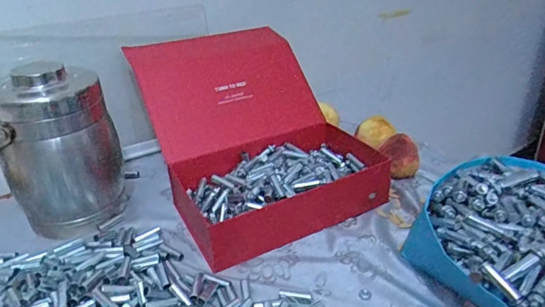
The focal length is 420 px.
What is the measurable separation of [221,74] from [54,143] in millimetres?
295

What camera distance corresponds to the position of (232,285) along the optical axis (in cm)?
52.1

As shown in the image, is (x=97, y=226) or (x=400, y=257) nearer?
(x=400, y=257)

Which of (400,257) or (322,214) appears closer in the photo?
(400,257)

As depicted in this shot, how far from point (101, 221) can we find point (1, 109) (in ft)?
0.687

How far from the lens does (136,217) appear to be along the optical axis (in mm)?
652

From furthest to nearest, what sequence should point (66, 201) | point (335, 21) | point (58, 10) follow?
1. point (335, 21)
2. point (58, 10)
3. point (66, 201)

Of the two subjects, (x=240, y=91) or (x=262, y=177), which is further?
(x=240, y=91)

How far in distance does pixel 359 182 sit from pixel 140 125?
460mm

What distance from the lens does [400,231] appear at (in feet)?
1.963

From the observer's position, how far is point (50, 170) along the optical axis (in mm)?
593

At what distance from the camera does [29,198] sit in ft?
1.948

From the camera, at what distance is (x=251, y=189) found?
0.618m

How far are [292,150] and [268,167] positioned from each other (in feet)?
0.254

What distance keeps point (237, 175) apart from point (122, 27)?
0.373 meters

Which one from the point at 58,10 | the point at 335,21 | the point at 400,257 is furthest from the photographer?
the point at 335,21

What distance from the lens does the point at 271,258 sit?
568 millimetres

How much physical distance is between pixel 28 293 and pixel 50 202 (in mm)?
156

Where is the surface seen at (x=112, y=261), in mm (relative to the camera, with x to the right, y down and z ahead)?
(-212, 142, 554)

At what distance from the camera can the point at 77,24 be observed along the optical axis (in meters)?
0.743

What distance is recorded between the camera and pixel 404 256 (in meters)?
0.559

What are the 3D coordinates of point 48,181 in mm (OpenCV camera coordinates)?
(-317, 39, 594)

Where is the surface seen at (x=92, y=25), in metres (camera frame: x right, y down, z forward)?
(-0.326, -0.232, 0.762)
